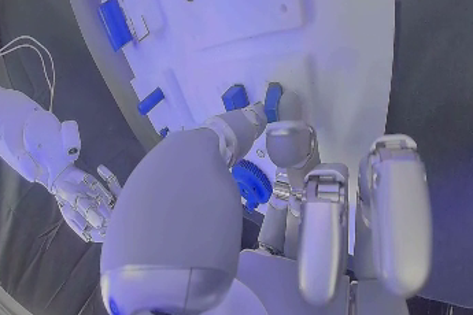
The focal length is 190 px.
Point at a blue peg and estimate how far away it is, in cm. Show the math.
Location: (236, 97)
Endpoints: (222, 99), (247, 94)
Apparent size = sqrt((247 - 222)^2 + (99 - 94)^2) = 25 px
Actual size ≈ 2.1 cm
Depth = focal length * actual size / apparent size = 190 * 2.1 / 25 = 16.0 cm
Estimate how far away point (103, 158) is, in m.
0.867
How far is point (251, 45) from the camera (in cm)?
13.1
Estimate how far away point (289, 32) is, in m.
0.110
